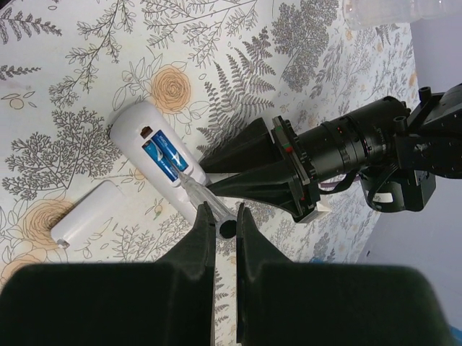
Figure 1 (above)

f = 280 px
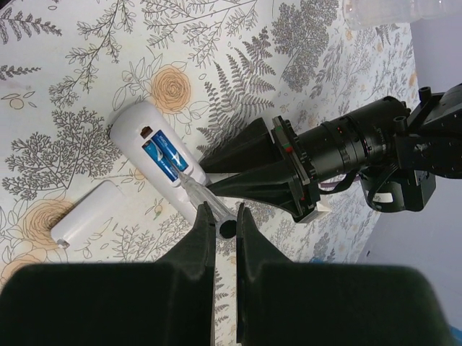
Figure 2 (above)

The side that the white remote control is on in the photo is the left.
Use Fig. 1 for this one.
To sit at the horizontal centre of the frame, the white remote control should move right.
